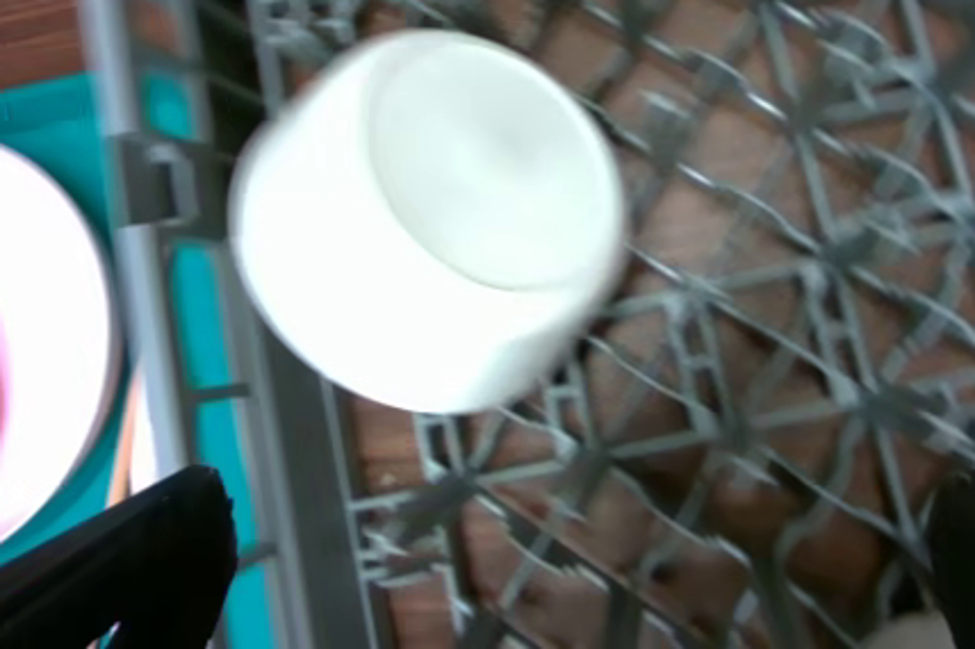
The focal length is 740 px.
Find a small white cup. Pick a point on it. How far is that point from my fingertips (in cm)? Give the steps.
Where the fingertips would meet: at (579, 506), depth: about 9.5 cm
Small white cup: at (429, 219), depth: about 18.9 cm
Forward = object depth - fingertip depth = 18.9 - 9.5 = 9.4 cm
Right of the fingertips: about -3.9 cm
Down from the fingertips: about -3.9 cm
Straight-line distance = sqrt(forward^2 + right^2 + down^2) = sqrt(9.4^2 + (-3.9)^2 + (-3.9)^2) = 10.9 cm
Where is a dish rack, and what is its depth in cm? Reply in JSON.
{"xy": [930, 48], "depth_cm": 28.2}
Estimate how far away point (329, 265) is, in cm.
18.6
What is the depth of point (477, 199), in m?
0.20
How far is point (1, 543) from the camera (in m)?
0.31
